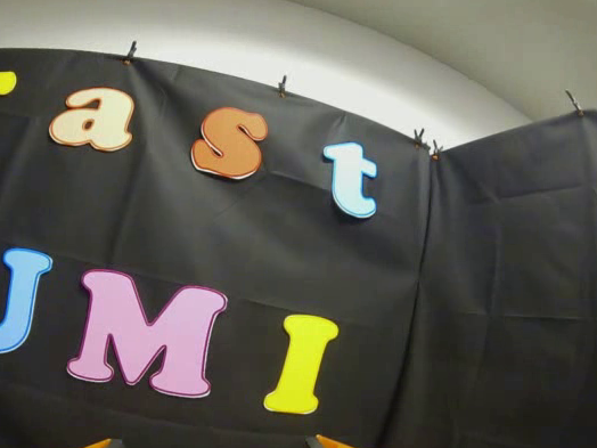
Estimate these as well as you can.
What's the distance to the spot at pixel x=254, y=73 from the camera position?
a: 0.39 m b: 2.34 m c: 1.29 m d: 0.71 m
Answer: c
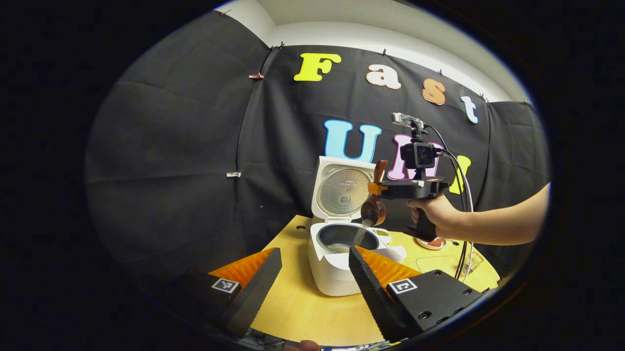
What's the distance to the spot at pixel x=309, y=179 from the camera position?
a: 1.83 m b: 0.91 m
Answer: b
